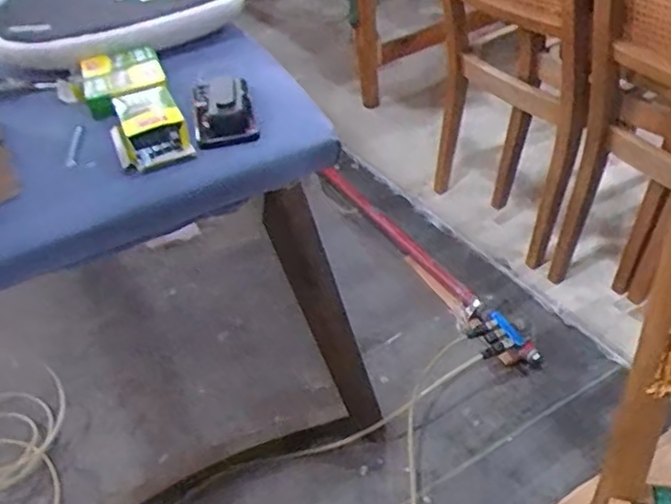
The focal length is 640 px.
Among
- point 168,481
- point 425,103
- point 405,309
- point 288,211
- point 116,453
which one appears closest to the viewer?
point 288,211

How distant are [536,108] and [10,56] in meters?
1.139

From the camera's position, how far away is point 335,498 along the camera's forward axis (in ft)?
4.083

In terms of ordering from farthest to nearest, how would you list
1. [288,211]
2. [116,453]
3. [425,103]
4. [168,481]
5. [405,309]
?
[425,103]
[405,309]
[116,453]
[168,481]
[288,211]

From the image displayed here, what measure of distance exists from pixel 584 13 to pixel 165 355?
4.130ft

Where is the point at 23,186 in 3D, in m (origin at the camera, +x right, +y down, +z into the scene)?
(-0.383, -0.080, 0.783)

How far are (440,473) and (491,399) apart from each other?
0.688 feet

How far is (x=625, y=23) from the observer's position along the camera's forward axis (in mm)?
1146

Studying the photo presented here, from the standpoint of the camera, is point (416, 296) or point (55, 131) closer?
point (55, 131)

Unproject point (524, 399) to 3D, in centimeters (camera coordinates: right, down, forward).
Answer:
(40.8, 31.6, 137.5)

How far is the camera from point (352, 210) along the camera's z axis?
185.5 cm

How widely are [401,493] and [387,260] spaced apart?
0.698m

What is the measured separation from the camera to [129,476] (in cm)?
133.1

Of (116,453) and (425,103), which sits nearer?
(116,453)

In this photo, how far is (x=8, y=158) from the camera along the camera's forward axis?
0.754 m

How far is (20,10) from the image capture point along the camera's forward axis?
105.8 cm

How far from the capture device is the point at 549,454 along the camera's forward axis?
4.150 ft

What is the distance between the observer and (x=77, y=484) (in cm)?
136.6

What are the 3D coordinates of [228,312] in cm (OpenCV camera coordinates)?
(-29.1, 16.3, 173.2)

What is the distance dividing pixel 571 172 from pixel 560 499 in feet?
2.370

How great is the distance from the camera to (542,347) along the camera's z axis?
58.17 inches

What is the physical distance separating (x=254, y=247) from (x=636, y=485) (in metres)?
1.284

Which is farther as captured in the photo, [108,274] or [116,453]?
[108,274]
